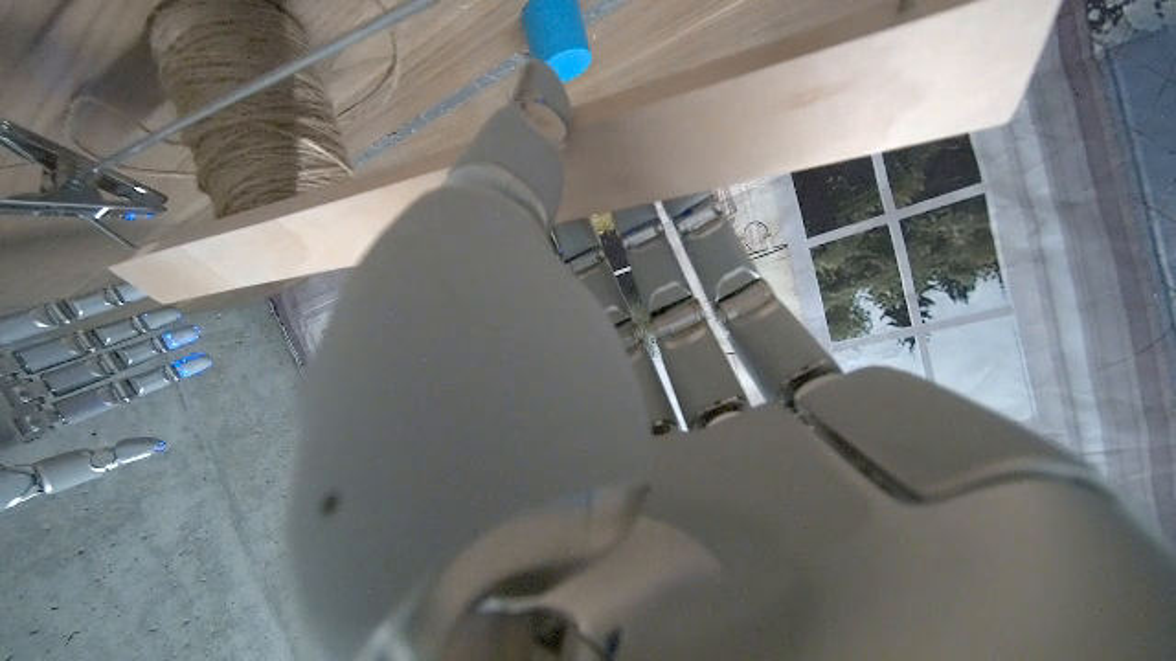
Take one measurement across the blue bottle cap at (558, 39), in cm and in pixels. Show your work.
True span ≈ 3.9 cm
Edge pixels: (527, 46), (585, 34)
Apparent span = √((585 − 527)² + (46 − 34)²) = 59 px
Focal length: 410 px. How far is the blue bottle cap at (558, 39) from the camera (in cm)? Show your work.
Depth = focal length × true span / apparent span = 410 × 3.9 / 59 = 27.1 cm
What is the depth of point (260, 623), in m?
0.798
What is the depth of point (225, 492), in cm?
79.5
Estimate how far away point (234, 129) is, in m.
0.197
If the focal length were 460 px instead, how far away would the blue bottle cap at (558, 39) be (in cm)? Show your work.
Depth = focal length × true span / apparent span = 460 × 3.9 / 59 = 30.4 cm
